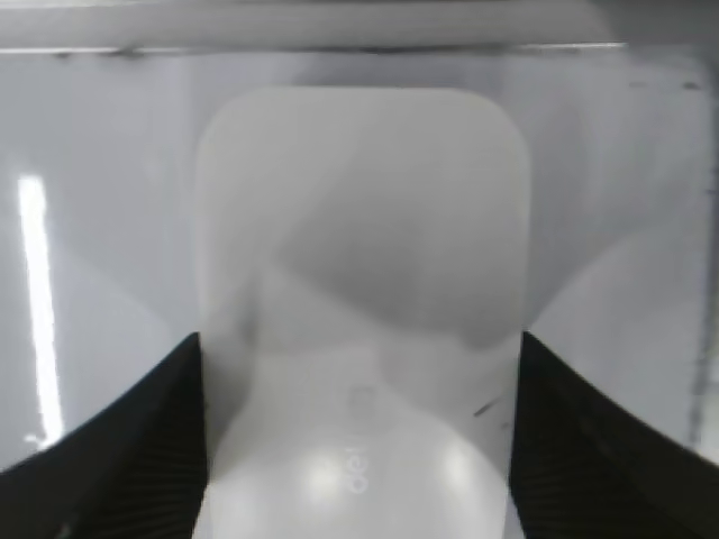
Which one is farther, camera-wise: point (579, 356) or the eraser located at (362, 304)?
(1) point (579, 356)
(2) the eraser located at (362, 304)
1
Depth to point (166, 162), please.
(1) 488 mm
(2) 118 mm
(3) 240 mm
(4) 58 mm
2
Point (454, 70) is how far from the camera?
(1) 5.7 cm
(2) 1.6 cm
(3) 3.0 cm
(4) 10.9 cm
4
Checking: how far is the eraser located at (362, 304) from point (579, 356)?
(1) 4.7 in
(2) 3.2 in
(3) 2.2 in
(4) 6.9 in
3
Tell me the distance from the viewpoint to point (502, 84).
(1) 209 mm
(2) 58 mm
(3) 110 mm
3
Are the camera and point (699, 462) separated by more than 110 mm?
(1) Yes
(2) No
2
